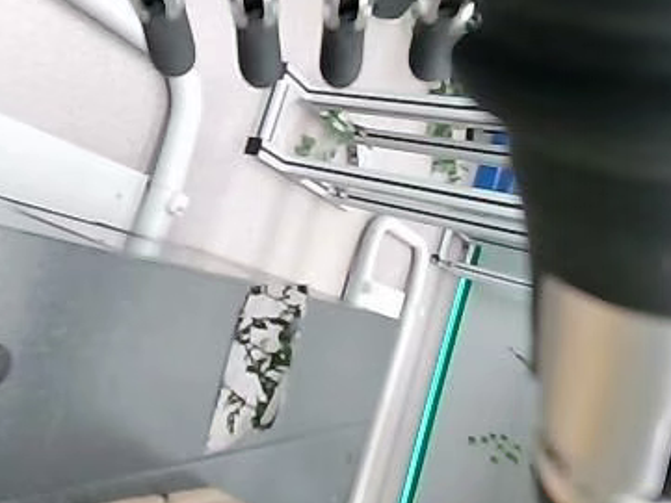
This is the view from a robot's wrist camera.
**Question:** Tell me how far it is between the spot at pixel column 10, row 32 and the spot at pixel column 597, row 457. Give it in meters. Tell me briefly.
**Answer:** It's about 0.781 m.

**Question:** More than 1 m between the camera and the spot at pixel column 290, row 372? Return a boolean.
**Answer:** False

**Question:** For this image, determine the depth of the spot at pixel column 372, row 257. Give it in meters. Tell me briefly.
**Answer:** The spot at pixel column 372, row 257 sits about 1.574 m away.

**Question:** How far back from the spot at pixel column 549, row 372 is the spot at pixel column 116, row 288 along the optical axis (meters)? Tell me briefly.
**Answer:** Estimated 0.258 m.

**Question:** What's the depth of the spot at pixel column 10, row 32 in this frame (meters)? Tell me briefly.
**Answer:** 0.670 m.

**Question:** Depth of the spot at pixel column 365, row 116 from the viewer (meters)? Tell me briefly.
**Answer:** Looks like 1.363 m.

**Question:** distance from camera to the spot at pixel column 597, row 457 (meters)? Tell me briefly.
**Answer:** The spot at pixel column 597, row 457 sits about 0.075 m away.

